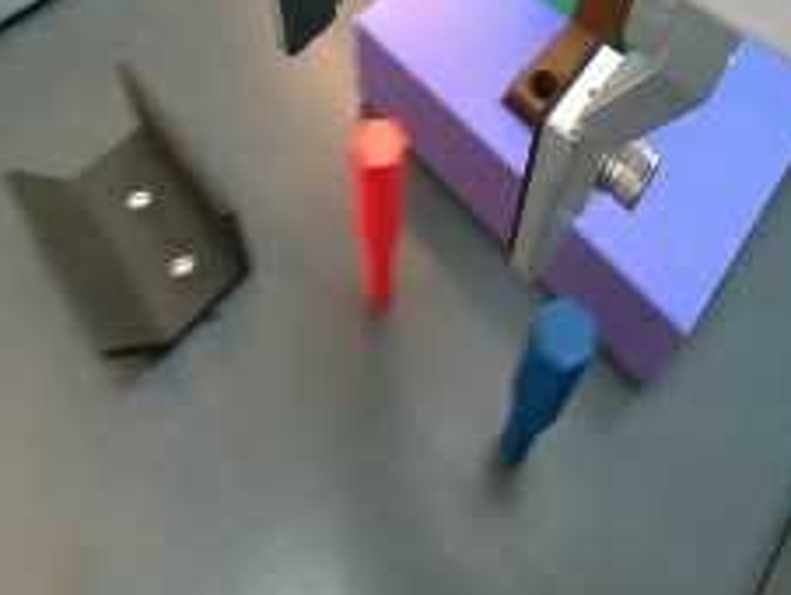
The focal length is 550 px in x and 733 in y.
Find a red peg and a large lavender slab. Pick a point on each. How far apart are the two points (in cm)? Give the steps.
Red peg: at (376, 145), depth ≈ 24.0 cm
Large lavender slab: at (439, 54), depth ≈ 33.1 cm
Offset across the image ≈ 6.5 cm
Depth offset = 33.1 − 24.0 = 9.1 cm
Straight-line distance = √(offset across the image² + depth offset²) = √(6.5² + 9.1²) = 11.2 cm
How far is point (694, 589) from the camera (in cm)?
25.6
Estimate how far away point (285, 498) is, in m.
0.274
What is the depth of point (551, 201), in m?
0.120
